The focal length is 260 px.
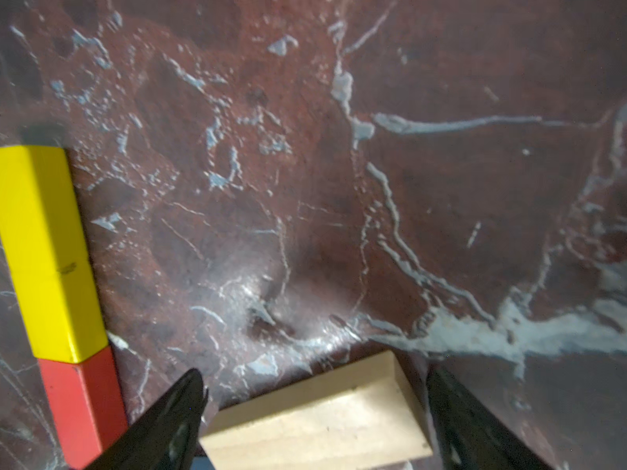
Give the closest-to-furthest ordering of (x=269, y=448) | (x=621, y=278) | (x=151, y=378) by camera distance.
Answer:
(x=621, y=278)
(x=269, y=448)
(x=151, y=378)

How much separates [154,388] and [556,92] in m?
0.19

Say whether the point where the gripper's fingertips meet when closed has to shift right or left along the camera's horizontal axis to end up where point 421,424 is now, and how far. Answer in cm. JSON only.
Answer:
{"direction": "right", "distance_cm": 3.6}

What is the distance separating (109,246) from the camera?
0.403 feet

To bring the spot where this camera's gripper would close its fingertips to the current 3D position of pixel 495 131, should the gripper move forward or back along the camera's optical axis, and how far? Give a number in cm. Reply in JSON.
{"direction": "back", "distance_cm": 1.9}

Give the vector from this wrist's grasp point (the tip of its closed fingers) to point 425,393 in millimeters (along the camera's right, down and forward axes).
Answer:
(41, 6, 4)

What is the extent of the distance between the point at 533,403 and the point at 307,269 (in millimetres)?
89

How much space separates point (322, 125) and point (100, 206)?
106mm

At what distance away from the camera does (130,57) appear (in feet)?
0.33

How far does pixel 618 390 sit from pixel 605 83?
0.285 feet

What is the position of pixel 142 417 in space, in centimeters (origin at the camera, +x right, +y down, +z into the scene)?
(-4.6, 4.6, 7.2)

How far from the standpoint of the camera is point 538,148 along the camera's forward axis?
75 millimetres

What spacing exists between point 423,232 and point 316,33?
0.07 meters

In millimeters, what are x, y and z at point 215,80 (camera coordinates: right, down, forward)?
(-35, -52, 95)

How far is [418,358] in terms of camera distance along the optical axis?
0.10 m

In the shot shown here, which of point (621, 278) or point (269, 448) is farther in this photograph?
point (269, 448)

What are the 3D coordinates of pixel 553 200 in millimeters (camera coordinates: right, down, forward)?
(71, -10, 77)

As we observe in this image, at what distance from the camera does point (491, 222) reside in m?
0.08

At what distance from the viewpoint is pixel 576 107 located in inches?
2.81

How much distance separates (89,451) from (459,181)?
0.20m

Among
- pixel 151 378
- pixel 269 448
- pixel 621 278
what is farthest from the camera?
pixel 151 378

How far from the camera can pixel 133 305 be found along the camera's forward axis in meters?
0.13

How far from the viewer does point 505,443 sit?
0.06 m

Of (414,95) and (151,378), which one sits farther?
(151,378)

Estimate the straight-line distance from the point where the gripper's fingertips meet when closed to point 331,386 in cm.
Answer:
0.7

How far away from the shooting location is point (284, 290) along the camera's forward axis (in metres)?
0.10
